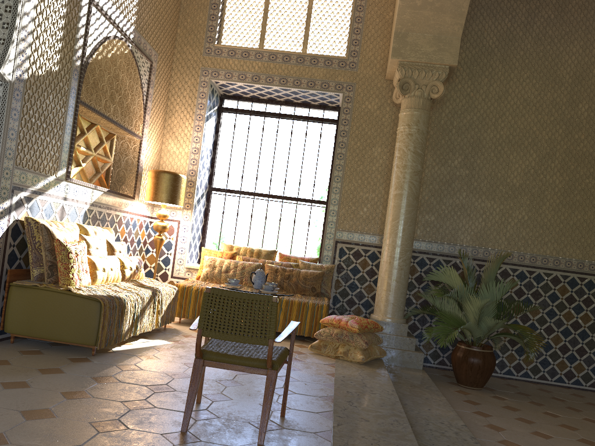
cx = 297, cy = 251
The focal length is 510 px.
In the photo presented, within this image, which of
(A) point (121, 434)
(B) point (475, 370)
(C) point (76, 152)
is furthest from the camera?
(B) point (475, 370)

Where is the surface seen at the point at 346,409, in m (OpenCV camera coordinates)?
(0.52, 1.68, 5.46)

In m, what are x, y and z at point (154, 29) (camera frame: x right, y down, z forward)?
(-2.72, -4.23, 9.80)

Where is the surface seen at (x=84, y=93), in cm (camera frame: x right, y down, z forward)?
(-314, -234, 760)

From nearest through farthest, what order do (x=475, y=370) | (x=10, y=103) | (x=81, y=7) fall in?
(x=10, y=103), (x=81, y=7), (x=475, y=370)

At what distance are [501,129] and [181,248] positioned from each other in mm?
6997

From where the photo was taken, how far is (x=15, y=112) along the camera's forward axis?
6.14m

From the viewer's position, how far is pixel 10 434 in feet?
12.3

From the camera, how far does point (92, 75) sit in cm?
775

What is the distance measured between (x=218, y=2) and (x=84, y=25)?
4279 mm

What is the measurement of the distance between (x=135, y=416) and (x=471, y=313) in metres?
6.10

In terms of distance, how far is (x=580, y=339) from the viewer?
400 inches

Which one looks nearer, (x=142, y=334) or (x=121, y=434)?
(x=121, y=434)

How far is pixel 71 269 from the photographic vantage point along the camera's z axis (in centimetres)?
644

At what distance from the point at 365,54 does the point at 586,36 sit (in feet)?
14.4

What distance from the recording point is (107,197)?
8.77 metres

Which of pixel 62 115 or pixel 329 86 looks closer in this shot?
pixel 62 115

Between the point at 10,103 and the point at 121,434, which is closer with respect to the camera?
the point at 121,434

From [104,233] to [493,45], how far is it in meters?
8.32

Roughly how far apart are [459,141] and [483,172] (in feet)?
2.55

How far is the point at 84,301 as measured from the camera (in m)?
6.22

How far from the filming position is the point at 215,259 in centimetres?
1010

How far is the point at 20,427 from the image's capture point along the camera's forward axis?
388cm
